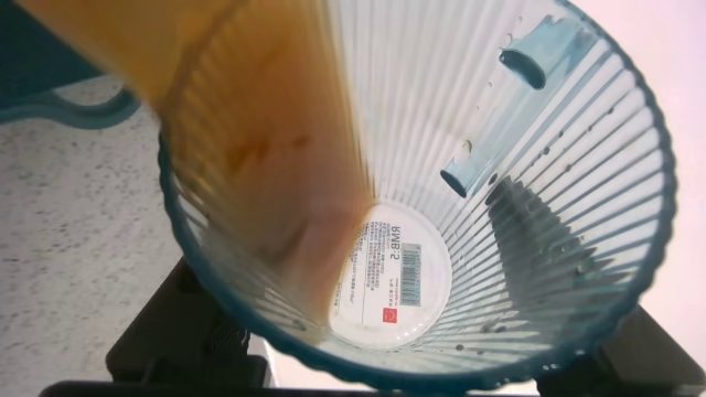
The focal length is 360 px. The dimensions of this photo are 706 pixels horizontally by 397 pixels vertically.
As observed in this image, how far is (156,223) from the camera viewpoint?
30.8 centimetres

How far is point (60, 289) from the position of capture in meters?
0.243

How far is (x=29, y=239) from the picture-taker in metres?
0.216

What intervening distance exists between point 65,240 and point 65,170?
0.161 ft

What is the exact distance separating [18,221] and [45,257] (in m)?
0.032

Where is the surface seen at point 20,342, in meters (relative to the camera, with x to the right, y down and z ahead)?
(-0.213, 0.090, 0.229)

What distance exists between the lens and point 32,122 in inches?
7.86

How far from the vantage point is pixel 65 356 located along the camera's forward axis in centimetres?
26.2

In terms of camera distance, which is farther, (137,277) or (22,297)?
(137,277)

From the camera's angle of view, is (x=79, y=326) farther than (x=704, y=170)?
Yes

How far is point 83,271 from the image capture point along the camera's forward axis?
256 mm

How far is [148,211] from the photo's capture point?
0.971ft

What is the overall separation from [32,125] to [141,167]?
0.081 meters

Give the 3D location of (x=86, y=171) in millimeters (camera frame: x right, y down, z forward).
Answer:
(-176, -21, 237)

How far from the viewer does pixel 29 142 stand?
201mm

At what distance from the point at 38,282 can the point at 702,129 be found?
1.483ft

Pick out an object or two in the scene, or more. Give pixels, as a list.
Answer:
- orange-brown liquid [254, 143]
- ribbed blue-grey cup [498, 189]

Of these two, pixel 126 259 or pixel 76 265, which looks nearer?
pixel 76 265
